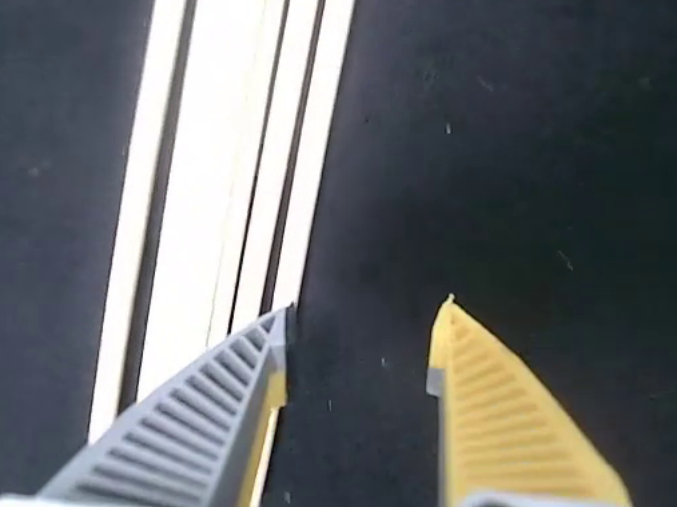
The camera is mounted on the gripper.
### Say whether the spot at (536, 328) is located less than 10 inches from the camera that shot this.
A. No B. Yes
B

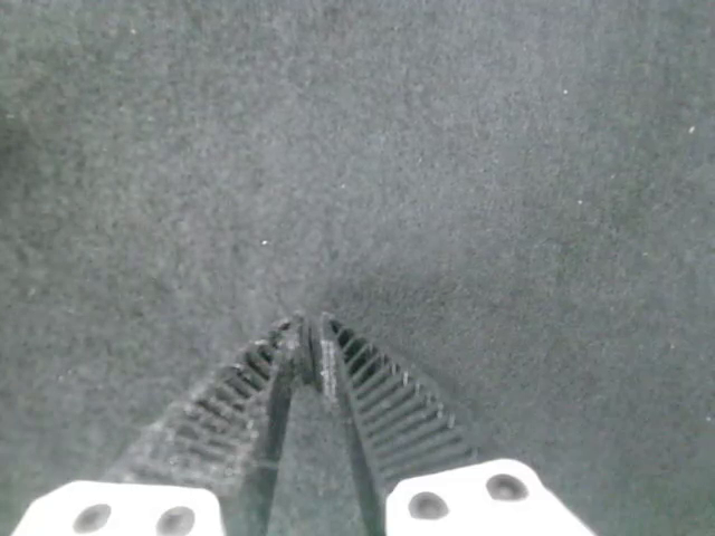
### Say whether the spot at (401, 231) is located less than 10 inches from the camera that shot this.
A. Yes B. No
A

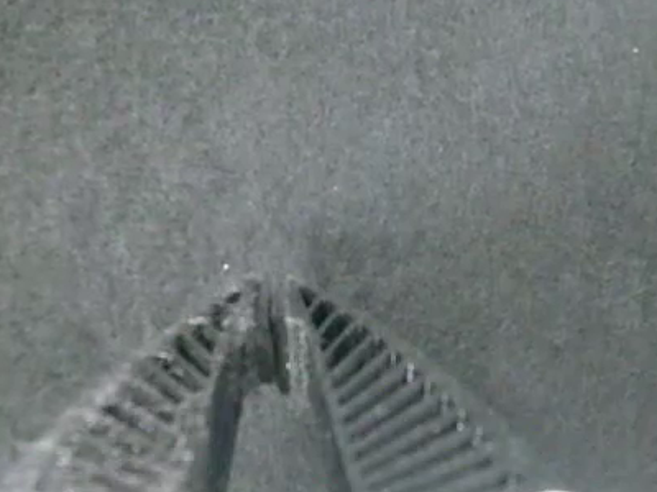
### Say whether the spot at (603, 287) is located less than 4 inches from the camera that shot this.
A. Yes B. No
B

